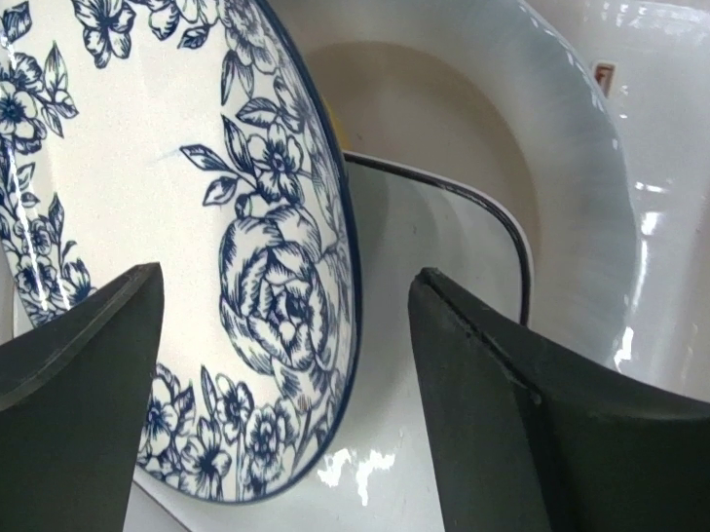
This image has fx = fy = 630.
would 100 millimeters of forward travel leave the gripper short of the pale ribbed plate located at (547, 133)
True or false?

False.

Distance from the end of the fingers to the floral plate located at (167, 192), please. Measure in mm.

About 90 millimeters.

Left or right of the claw is the pale ribbed plate located at (547, 133)?

Right.

